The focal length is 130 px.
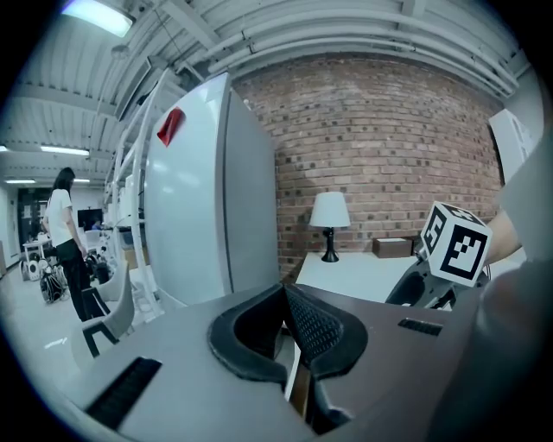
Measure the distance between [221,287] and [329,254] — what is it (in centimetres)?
54.7

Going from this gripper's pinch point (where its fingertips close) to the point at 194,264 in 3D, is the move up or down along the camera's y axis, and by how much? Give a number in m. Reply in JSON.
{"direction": "down", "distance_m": 0.082}

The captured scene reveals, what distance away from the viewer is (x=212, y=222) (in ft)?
1.04

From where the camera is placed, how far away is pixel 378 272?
47.5 cm

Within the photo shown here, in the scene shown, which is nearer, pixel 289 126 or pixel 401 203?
pixel 401 203

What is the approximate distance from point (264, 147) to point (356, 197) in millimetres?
615

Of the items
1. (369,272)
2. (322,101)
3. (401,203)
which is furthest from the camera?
(322,101)

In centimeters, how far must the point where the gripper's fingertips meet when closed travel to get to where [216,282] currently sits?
31.4

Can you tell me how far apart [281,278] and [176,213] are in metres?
0.80

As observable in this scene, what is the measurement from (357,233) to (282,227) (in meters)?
0.49

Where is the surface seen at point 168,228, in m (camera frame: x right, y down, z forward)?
(-0.401, 0.029, 0.381)

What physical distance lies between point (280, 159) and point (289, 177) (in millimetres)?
149

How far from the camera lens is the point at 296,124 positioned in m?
0.81

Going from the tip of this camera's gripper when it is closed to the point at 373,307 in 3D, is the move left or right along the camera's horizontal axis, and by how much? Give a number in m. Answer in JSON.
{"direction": "right", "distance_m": 0.043}

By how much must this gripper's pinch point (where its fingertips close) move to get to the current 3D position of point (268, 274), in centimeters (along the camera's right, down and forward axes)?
(-7.6, 23.9, 56.8)

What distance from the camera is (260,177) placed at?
610 millimetres

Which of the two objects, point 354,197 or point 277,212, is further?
point 277,212

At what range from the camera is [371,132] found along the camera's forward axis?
0.66 meters

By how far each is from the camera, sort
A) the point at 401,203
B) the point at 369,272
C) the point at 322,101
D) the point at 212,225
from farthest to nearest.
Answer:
the point at 322,101 → the point at 401,203 → the point at 369,272 → the point at 212,225

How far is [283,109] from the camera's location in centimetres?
82.4

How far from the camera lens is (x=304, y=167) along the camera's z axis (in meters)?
0.82

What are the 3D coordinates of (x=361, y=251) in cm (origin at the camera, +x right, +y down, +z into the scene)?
(51.5, 20.1, 74.8)

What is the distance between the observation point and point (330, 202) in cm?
61.0

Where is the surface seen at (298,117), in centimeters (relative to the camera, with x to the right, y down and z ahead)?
(12.7, -74.2, 80.0)

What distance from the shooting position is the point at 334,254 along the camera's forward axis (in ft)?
2.19

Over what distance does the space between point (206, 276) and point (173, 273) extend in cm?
19.7

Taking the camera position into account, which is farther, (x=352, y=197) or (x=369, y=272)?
(x=352, y=197)
